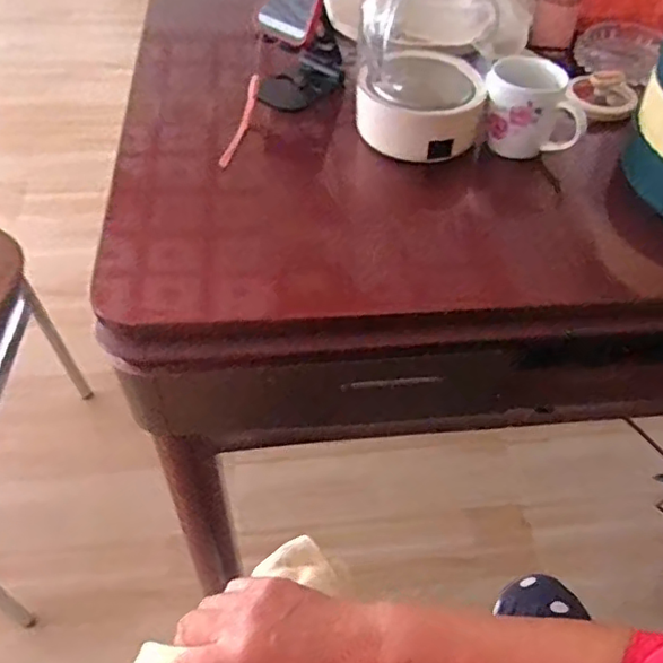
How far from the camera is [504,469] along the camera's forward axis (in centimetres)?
126.0

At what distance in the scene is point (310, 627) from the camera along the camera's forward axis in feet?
1.264

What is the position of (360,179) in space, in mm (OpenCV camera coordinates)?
(37, -172, 788)

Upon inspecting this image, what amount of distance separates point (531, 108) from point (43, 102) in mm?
2239

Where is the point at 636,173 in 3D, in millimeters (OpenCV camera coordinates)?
(311, -158, 671)

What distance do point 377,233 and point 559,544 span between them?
0.800m

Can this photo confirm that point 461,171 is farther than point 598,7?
No

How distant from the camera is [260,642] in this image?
0.370 metres

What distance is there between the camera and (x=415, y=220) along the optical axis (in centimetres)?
81.2

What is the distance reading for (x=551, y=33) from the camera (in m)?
0.881

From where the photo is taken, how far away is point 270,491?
1301 mm

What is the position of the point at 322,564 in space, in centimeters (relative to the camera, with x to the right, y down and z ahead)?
(-0.6, 17.8, 48.6)

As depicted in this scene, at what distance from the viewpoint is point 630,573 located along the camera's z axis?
1204mm

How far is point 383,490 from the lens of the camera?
4.304 feet

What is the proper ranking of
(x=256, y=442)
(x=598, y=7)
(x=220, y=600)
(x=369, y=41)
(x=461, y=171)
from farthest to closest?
1. (x=598, y=7)
2. (x=461, y=171)
3. (x=256, y=442)
4. (x=369, y=41)
5. (x=220, y=600)

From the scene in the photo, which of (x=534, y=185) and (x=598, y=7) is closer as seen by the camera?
(x=534, y=185)

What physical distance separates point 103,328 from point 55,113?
2165 millimetres

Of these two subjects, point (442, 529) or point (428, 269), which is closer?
point (428, 269)

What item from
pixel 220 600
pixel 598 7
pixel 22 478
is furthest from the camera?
pixel 22 478

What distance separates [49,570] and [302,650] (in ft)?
3.105

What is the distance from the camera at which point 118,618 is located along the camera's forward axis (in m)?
1.148

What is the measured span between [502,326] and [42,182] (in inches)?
68.23

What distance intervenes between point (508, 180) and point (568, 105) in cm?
9.9
